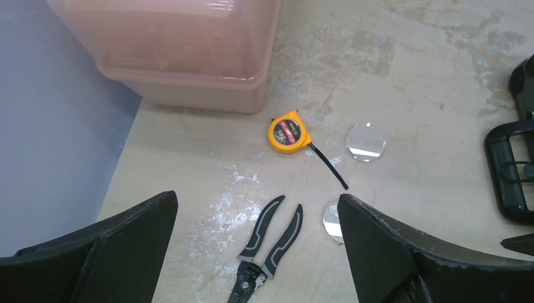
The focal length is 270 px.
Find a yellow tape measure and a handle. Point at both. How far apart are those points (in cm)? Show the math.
Yellow tape measure: pixel (288, 135), depth ≈ 40.0 cm
Handle: pixel (283, 245), depth ≈ 36.7 cm
Difference across the image ≈ 15.1 cm
Depth difference = 40.0 − 36.7 = 3.3 cm
Straight-line distance = √(difference across the image² + depth difference²) = √(15.1² + 3.3²) = 15.5 cm
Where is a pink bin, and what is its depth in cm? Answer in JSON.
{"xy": [184, 48], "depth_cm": 28.1}
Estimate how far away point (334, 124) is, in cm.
42.2
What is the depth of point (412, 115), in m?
0.419
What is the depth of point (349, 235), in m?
0.126
